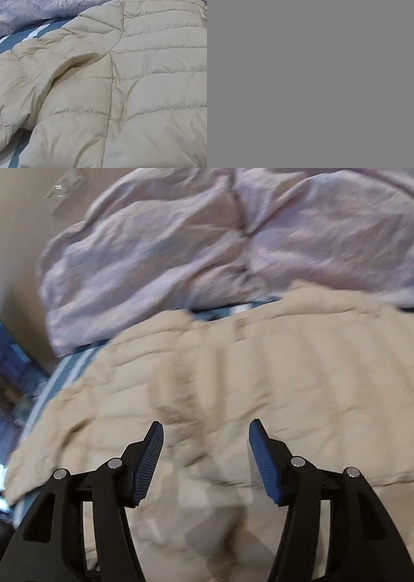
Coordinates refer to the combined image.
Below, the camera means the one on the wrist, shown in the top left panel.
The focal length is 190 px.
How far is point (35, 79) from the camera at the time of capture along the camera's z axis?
6.89 inches

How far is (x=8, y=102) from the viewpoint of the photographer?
0.160m

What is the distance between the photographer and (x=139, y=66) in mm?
168

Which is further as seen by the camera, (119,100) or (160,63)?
(160,63)

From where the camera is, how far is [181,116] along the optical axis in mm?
105

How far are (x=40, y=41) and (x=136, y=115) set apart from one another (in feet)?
0.651

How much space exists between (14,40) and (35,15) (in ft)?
0.244

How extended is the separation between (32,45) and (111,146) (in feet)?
0.669

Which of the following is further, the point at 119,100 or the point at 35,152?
the point at 119,100

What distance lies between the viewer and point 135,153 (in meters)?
0.094

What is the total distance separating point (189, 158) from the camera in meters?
0.082

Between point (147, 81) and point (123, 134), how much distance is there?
0.177 feet

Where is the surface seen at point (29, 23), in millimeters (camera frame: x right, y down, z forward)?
(-193, -159, 447)

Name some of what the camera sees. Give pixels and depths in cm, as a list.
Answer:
- cream quilted puffer jacket (149, 102): 12.7 cm

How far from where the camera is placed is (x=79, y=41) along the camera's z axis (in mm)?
245

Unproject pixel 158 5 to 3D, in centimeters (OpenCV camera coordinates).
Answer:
(7.2, -11.9, 25.8)

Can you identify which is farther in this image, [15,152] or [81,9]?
[81,9]

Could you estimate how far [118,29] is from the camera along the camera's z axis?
0.249 metres
